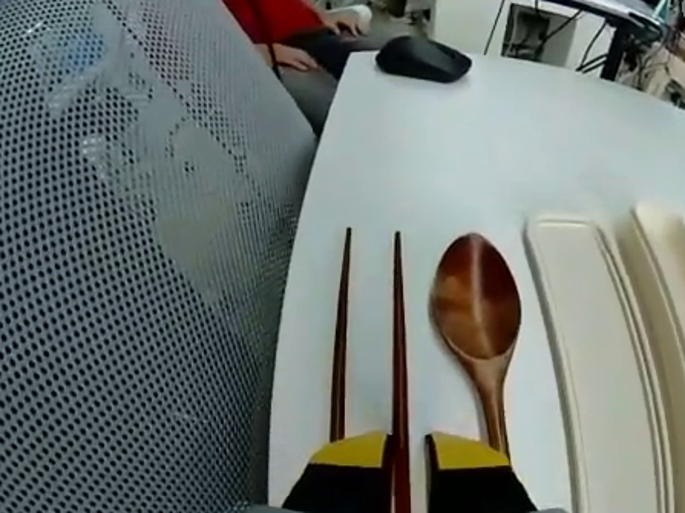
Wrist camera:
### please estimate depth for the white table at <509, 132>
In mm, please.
I'd say 220 mm.

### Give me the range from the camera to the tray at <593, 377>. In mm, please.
It's 109 mm away.

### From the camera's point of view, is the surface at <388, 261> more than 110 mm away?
Yep.

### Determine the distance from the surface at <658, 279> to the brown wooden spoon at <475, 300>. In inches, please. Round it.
It's about 5 in.

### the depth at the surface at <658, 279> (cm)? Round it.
12 cm from the camera.

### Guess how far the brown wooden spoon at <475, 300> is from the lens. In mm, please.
Looks like 129 mm.

